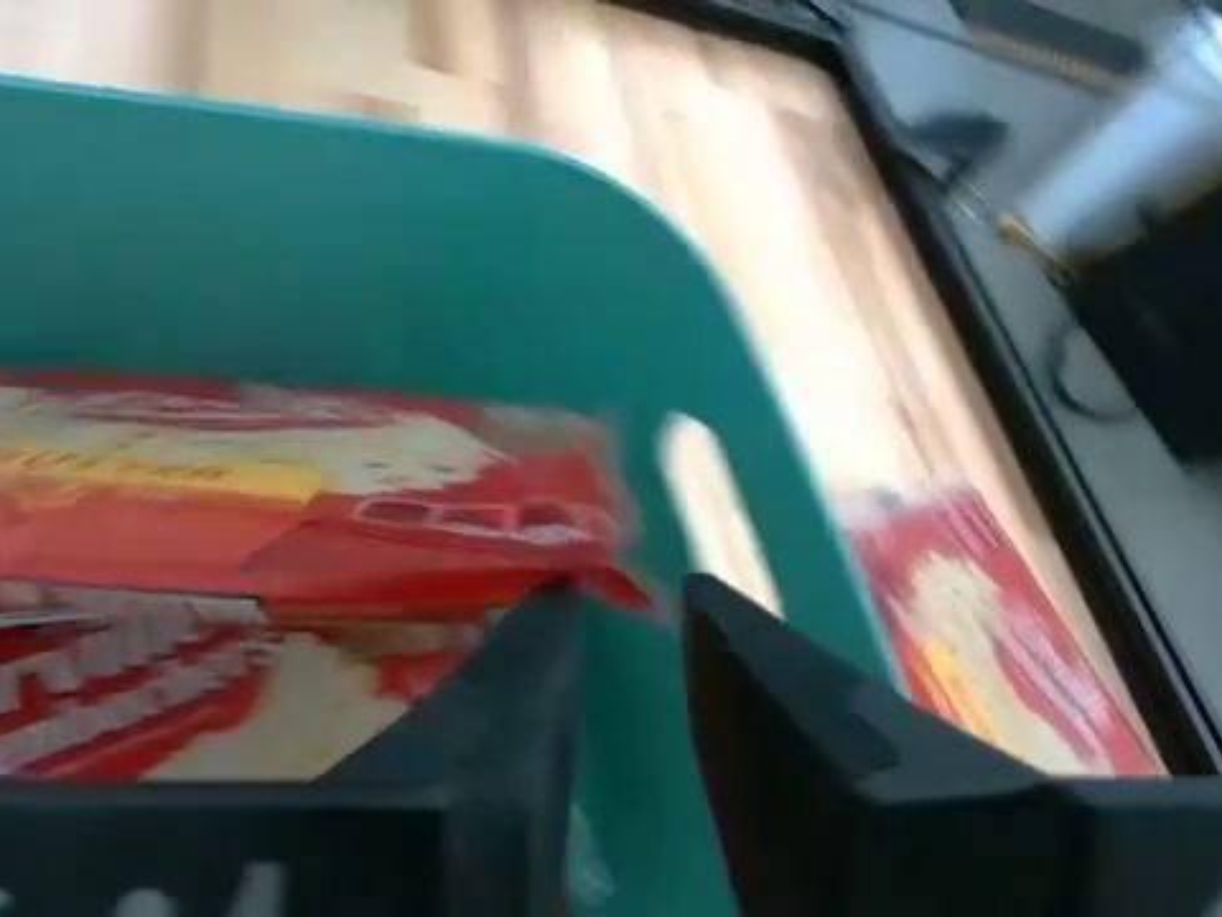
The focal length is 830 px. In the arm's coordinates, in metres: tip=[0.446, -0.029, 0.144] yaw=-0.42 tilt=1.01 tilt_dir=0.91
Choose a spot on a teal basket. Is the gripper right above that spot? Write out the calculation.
Teal basket: at (8, 220)
Where the gripper would land: (398, 822)
Offset right in the picture: about -0.111 m
Offset up in the picture: about 0.087 m
Picture right, in the arm's axes = (cos(yaw), sin(yaw)) = (cos(-0.42), sin(-0.42)) = (0.913, -0.408)
Picture up, in the arm's axes = (-sin(yaw), cos(yaw)) = (0.408, 0.913)
Move = offset right * picture right + offset up * picture up = -0.111 * (0.913, -0.408) + 0.087 * (0.408, 0.913) = (-0.066, 0.125) m
Goal = tip + move = (0.446, -0.029) + (-0.066, 0.125) = (0.380, 0.096) m
Distance to move = sqrt((-0.066)^2 + 0.125^2) = 0.141 m
Lined up (within 0.02 m)? 0.141 >= 0.02, so no
